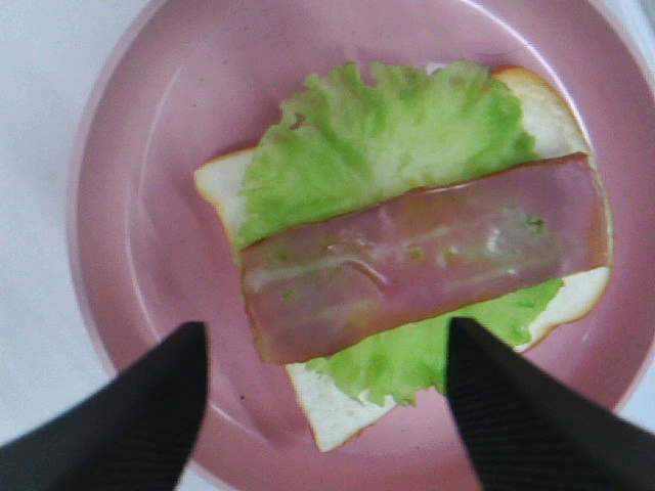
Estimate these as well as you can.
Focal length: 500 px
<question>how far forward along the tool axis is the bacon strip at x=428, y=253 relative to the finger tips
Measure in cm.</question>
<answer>4.8 centimetres.</answer>
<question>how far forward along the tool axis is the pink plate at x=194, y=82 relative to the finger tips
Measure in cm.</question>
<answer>7.9 centimetres.</answer>
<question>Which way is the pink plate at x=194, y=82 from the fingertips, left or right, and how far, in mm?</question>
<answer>44 millimetres to the left.</answer>
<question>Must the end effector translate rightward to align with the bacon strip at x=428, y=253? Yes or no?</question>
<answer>Yes.</answer>
